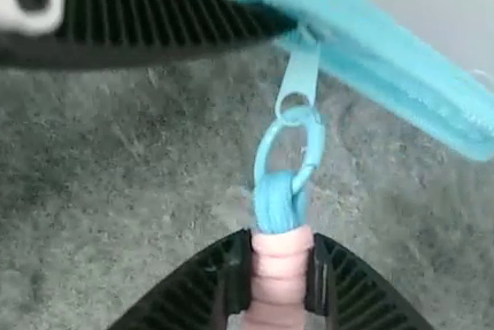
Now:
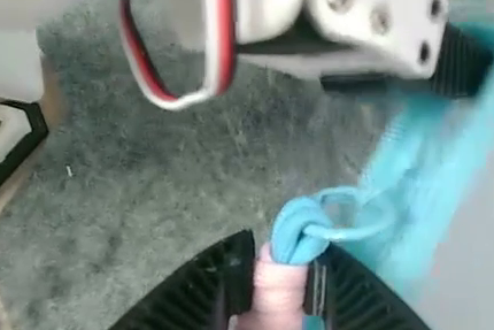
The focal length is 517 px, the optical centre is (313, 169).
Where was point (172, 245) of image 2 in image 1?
[97, 269]
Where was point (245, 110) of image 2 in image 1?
[135, 118]
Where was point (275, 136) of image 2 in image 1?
[173, 136]
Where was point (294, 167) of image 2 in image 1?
[202, 163]
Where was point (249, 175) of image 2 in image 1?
[157, 183]
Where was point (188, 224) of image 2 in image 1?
[107, 246]
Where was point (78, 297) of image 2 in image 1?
out of view
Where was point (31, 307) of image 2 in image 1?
out of view
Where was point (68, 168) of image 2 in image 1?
out of view
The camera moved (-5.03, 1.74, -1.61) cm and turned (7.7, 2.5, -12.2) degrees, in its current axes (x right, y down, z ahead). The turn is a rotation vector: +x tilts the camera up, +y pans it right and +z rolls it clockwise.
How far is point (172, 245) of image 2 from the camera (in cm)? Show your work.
Match in image 1: (97, 269)
Lens distortion: small
Without the rotation = (97, 269) rotated by (-7.7, -2.5, 12.2) degrees = (38, 292)
Shift in x = 38 - 172 = -134 px
Pixels from centre = 38 - 313 = -275 px
Depth = (focal length * move right - pixels from centre * move ahead) / shift = (517 * (-5.03) - (-275) * (-1.61)) / (-134) = (-2600.51 - 442.75) / (-134) = -3043.26 / (-134) = 22.7 cm
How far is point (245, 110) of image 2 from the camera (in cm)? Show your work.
Match in image 1: (135, 118)
Lens distortion: small
Without the rotation = (135, 118) rotated by (-7.7, -2.5, 12.2) degrees = (119, 148)
Shift in x = 119 - 245 = -126 px
Pixels from centre = 119 - 313 = -194 px
Depth = (focal length * move right - pixels from centre * move ahead) / shift = (517 * (-5.03) - (-194) * (-1.61)) / (-126) = (-2600.51 - 312.34) / (-126) = -2912.85 / (-126) = 23.1 cm
